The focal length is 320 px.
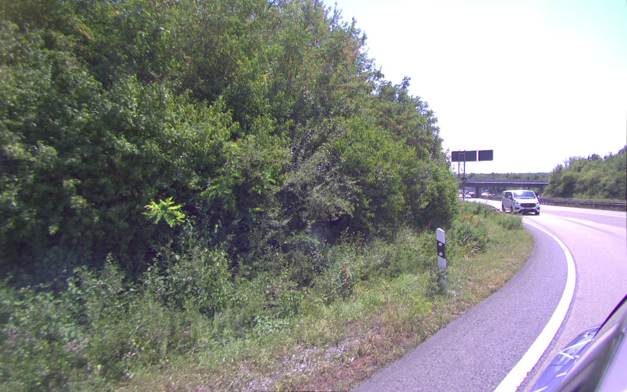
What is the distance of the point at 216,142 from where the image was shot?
5929 millimetres

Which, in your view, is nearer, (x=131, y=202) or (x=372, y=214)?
(x=131, y=202)

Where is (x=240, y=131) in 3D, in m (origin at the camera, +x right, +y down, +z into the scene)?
(-1.41, -1.20, 6.67)

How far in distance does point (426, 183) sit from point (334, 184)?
5.94 m

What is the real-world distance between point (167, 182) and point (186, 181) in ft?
3.16

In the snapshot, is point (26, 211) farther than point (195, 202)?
No

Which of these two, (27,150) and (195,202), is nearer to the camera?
(27,150)

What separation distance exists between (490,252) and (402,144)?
4.46 metres

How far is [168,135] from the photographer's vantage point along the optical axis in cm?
521

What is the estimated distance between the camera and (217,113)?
6.51 metres

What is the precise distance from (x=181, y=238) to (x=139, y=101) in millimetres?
2462

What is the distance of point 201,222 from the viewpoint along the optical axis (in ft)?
17.9

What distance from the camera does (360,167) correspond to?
8.36 metres

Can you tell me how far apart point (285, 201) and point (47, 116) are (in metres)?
4.56

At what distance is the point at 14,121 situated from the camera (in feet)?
14.5

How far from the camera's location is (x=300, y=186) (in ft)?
24.4

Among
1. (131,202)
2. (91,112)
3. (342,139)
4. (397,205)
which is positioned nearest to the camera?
(91,112)

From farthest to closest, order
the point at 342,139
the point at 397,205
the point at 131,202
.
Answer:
the point at 397,205
the point at 342,139
the point at 131,202

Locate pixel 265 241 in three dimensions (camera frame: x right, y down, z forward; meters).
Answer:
(-0.93, 0.98, 6.76)

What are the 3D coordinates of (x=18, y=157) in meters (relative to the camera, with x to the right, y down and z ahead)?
(-3.95, -0.45, 4.40)

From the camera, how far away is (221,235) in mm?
5807

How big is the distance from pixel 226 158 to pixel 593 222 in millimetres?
21215

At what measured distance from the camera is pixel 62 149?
4775mm
